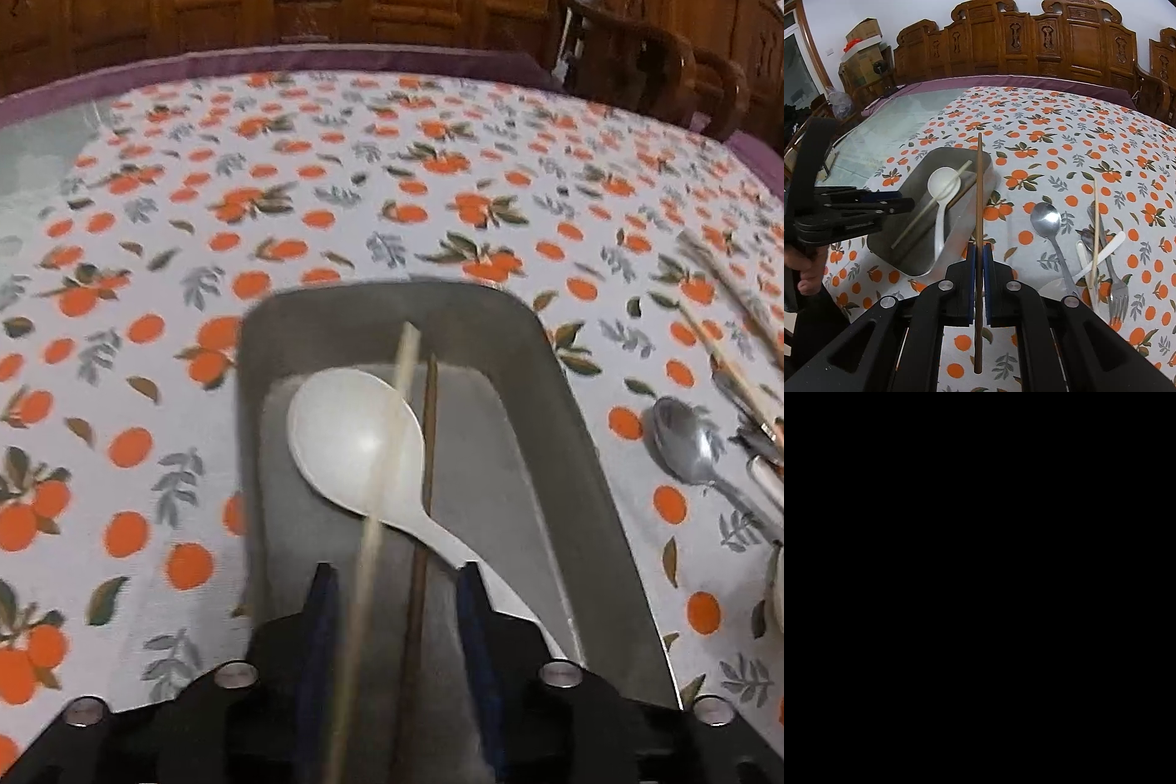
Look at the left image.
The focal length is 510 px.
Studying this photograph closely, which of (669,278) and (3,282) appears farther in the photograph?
(669,278)

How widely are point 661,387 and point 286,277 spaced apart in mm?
226

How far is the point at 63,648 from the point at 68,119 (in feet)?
1.843

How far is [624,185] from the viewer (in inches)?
16.81

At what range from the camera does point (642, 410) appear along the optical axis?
25.7cm

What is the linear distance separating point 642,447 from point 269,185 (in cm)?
30.1

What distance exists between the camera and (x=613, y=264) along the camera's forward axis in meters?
0.336

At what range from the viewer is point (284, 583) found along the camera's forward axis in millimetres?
181

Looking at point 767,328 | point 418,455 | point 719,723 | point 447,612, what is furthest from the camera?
point 767,328

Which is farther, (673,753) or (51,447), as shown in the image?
(51,447)

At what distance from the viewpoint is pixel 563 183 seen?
0.401 metres

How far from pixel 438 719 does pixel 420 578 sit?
0.055 m

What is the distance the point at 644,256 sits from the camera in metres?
0.352

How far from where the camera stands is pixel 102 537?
0.184m

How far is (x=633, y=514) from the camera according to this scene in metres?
0.217

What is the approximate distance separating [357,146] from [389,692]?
39.7 centimetres

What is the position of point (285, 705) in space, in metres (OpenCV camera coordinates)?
(-0.018, 0.050, 0.070)

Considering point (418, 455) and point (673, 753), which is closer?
point (673, 753)

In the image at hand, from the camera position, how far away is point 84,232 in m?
0.305

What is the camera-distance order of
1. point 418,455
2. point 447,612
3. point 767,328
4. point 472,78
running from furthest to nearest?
point 472,78, point 767,328, point 418,455, point 447,612

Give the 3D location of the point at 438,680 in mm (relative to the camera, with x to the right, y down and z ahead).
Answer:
(17, 104, 165)

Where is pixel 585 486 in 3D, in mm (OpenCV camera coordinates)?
(72, 34, 178)

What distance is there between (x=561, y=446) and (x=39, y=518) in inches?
8.96
